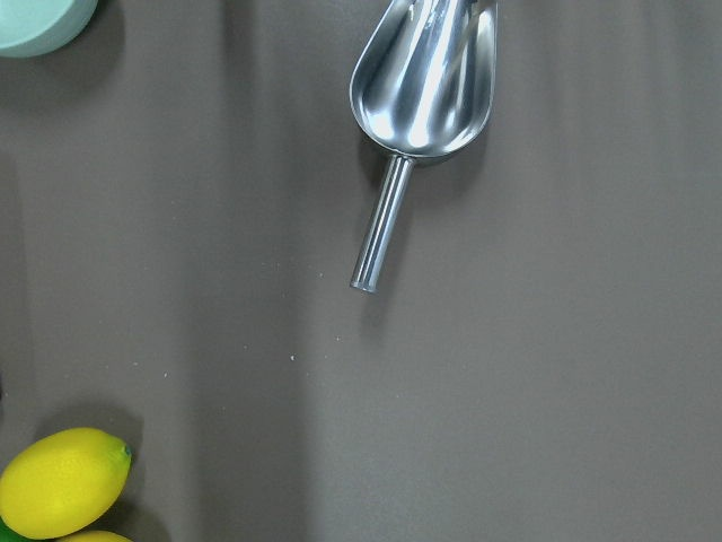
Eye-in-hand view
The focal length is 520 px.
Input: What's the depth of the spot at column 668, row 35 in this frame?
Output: Roughly 0.401 meters.
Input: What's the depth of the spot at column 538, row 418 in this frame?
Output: Roughly 0.395 meters.
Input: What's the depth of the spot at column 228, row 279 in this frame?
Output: Roughly 0.403 meters.
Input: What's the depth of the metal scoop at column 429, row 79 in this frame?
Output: Roughly 0.382 meters.
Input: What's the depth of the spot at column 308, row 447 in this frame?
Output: Roughly 0.398 meters.
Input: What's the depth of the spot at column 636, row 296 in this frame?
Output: Roughly 0.396 meters.
